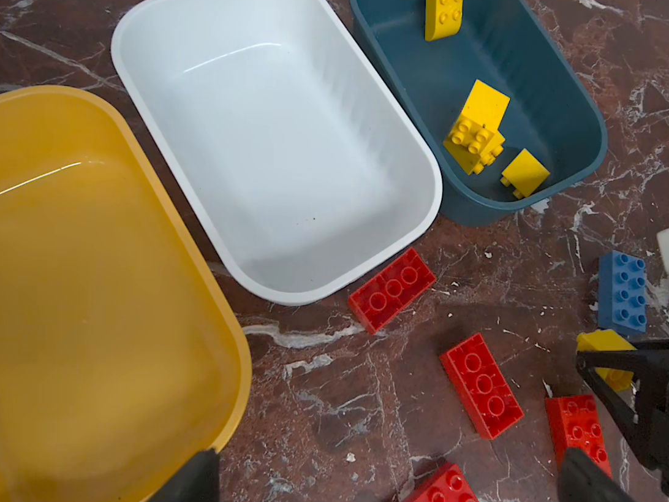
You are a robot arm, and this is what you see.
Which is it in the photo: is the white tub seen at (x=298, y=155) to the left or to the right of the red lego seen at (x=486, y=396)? Left.
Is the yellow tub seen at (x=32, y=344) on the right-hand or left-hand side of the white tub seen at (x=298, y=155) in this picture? Left.
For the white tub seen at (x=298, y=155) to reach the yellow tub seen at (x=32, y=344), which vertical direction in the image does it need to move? Down.
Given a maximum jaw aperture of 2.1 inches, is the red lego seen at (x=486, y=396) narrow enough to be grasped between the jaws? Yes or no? Yes.
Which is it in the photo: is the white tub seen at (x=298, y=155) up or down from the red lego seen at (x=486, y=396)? Up.
